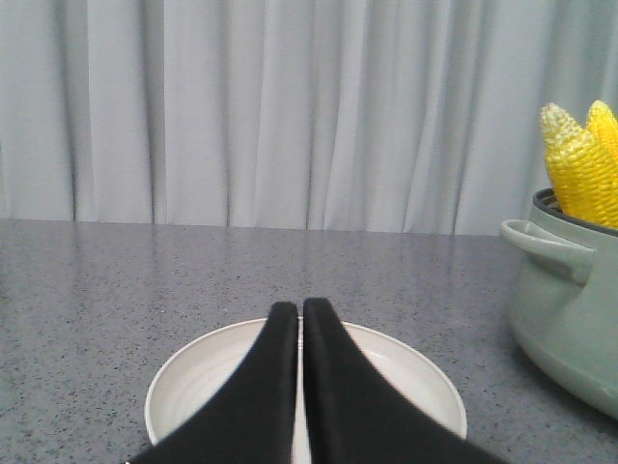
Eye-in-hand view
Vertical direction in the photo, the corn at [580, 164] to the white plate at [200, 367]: down.
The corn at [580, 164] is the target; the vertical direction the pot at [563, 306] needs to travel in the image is up.
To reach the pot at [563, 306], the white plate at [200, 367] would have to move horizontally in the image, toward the right.
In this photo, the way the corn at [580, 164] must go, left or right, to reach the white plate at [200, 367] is left.
